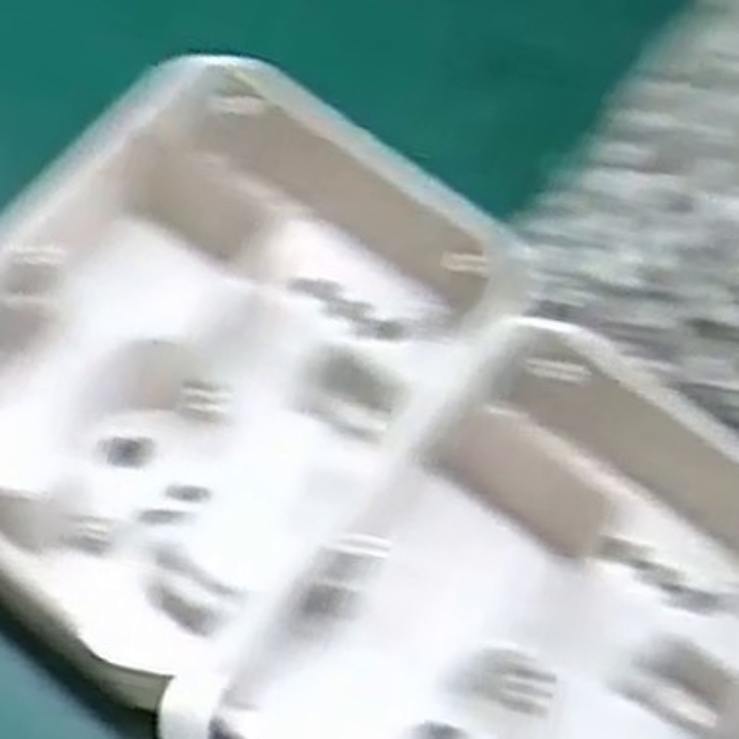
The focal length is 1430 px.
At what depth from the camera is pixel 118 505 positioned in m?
0.325

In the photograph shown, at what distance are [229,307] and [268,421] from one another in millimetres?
37

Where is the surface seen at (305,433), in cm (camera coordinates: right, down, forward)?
(-1.5, 1.5, 32.7)

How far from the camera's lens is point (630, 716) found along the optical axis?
12.27 inches

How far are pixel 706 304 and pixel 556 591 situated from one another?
7.4cm

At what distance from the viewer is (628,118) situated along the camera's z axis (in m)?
0.355

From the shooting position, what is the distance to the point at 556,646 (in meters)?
0.321

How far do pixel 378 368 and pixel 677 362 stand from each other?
72 mm

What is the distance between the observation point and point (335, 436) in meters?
0.324

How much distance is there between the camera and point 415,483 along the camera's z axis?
1.042ft

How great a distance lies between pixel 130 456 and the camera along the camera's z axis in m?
0.330

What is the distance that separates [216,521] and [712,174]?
13.6cm

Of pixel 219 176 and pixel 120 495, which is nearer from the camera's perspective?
pixel 120 495

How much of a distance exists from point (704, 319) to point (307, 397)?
9.2 cm

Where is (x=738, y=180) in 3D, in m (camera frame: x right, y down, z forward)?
(0.081, -0.041, 0.330)

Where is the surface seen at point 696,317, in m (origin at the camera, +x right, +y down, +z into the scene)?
(0.075, -0.011, 0.338)

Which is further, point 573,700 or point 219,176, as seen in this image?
point 219,176

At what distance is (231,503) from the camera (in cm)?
32.4

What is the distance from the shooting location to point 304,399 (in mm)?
329

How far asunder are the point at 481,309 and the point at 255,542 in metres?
0.072

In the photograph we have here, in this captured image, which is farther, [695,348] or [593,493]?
[695,348]
